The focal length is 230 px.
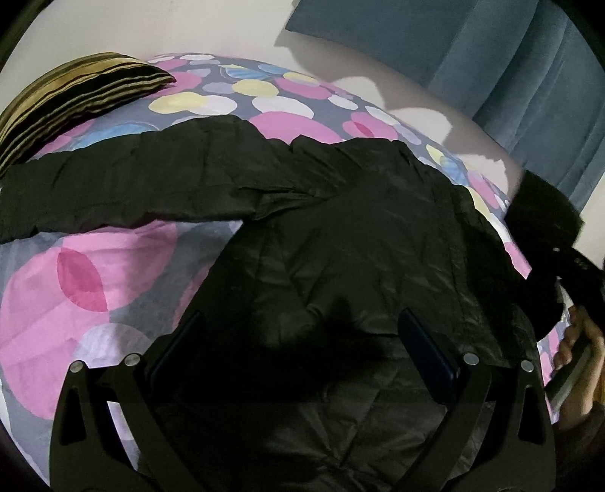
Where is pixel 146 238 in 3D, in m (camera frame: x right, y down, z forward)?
(-0.128, -0.007, 0.161)

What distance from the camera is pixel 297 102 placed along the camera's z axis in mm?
420

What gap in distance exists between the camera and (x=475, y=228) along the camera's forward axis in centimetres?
34.3

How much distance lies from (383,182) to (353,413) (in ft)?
0.893

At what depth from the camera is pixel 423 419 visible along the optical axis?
0.343 ft

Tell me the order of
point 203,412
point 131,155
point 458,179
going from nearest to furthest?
1. point 203,412
2. point 131,155
3. point 458,179

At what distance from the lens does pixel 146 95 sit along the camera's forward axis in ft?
0.992

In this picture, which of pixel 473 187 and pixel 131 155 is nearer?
pixel 131 155

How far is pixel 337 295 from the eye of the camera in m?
0.162

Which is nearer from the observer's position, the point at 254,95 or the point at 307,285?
the point at 307,285

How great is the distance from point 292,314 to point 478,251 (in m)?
0.337

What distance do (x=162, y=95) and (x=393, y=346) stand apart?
509 millimetres

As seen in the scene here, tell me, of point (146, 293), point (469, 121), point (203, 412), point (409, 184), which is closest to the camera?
point (203, 412)

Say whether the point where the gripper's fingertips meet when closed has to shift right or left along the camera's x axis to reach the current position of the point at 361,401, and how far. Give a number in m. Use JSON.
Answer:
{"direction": "right", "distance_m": 0.035}

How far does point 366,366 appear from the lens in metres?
0.130

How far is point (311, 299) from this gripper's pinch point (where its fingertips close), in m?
0.024

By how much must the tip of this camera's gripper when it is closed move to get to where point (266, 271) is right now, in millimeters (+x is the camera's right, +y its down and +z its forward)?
(-25, -17, 32)

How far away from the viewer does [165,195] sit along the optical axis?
0.537 feet

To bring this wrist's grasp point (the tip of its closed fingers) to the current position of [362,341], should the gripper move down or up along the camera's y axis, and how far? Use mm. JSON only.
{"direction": "down", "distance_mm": 28}

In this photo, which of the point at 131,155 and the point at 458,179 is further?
the point at 458,179

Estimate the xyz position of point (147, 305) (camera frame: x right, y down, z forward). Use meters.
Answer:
(-0.108, 0.041, 0.133)

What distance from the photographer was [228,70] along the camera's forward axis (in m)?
0.447

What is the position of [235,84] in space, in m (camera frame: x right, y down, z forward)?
(-0.145, -0.348, 0.399)

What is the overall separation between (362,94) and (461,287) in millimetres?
701

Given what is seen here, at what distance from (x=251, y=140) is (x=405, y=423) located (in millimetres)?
278

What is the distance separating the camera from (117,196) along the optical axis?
154mm

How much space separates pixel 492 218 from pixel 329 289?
1.833ft
